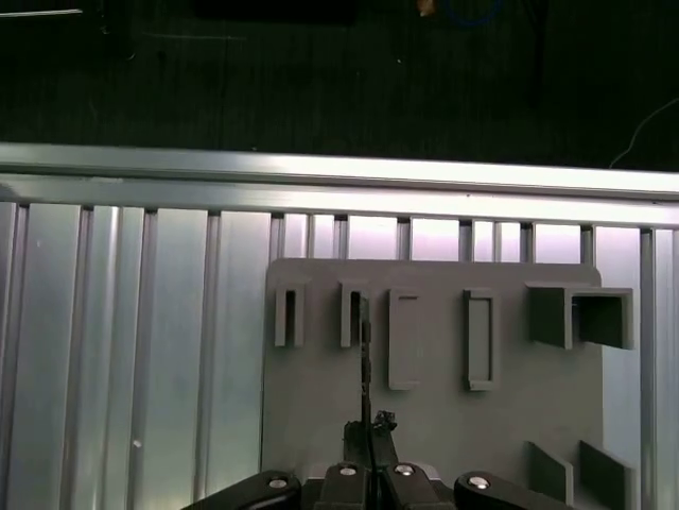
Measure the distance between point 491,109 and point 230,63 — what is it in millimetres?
673

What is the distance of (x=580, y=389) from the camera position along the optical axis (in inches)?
10.09

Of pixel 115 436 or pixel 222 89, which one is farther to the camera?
pixel 222 89

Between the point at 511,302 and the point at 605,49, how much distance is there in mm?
1190

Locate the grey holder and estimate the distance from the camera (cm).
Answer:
(435,426), 25.2 cm

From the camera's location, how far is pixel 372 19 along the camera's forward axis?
42.36 inches

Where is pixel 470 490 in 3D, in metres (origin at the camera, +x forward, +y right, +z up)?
(0.107, 0.034, -0.059)

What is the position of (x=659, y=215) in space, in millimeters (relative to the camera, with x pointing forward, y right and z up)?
(270, 209, 30)

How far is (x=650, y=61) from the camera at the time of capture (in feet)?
3.632

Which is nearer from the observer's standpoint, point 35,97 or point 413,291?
point 413,291

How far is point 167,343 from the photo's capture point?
0.838ft

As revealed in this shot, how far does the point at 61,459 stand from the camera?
0.249 metres

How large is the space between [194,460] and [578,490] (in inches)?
9.01

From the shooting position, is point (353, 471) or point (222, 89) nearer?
point (353, 471)

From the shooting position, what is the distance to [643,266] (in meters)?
0.270

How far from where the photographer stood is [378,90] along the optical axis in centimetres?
106.2

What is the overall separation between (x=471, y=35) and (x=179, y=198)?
108.4cm

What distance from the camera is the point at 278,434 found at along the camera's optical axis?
0.821 ft
